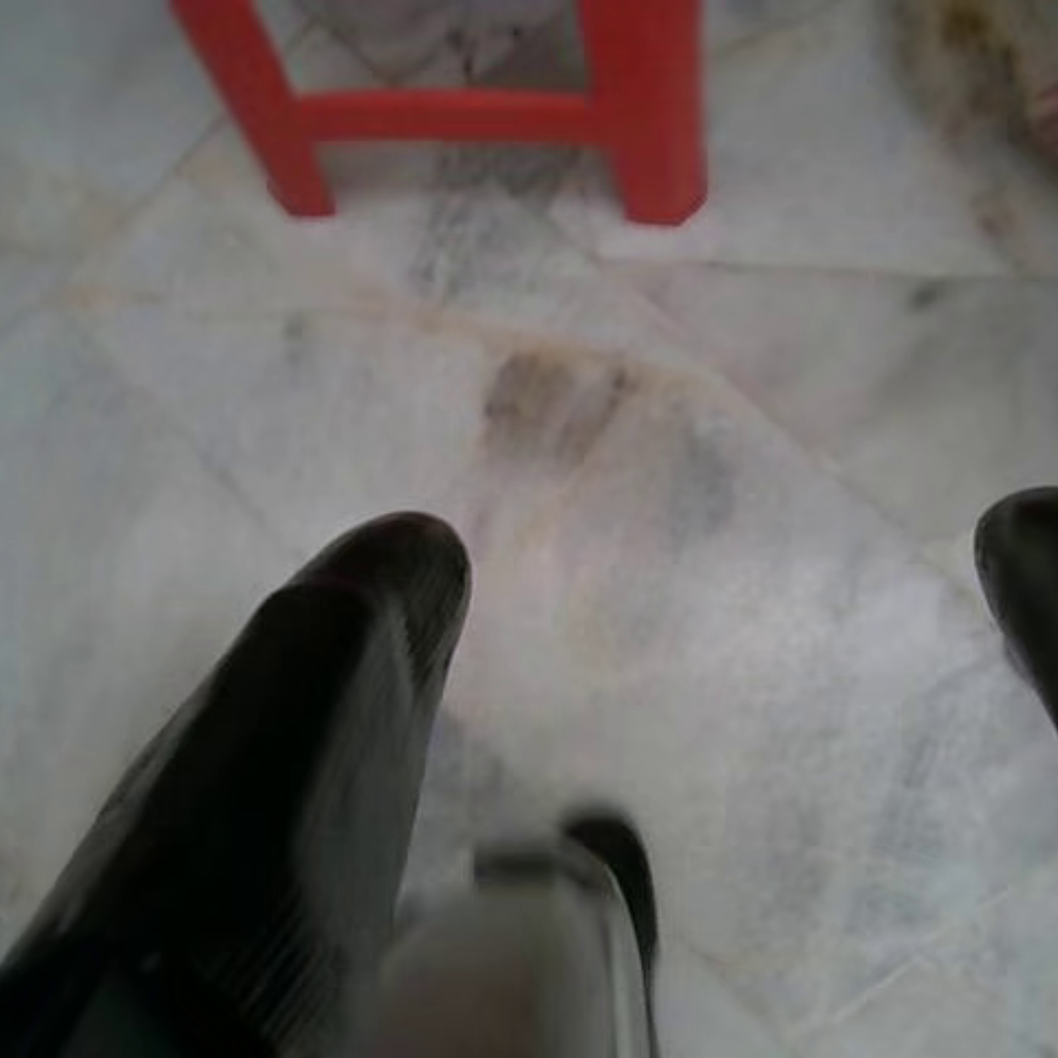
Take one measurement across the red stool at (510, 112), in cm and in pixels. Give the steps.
Physical size ~ 30.1 cm
Endpoints: (232, 112), (699, 112)
Apparent size = 699 - 232 = 467 px
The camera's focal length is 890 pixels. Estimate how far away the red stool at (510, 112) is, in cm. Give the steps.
Distance from the camera = focal length * physical size / apparent size = 890 * 30.1 / 467 = 57.4 cm
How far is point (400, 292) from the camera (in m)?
0.692
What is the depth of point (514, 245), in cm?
68.7
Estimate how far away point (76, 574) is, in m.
0.687
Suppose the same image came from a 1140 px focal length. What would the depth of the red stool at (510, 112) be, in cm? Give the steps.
Distance from the camera = focal length * physical size / apparent size = 1140 * 30.1 / 467 = 73.5 cm
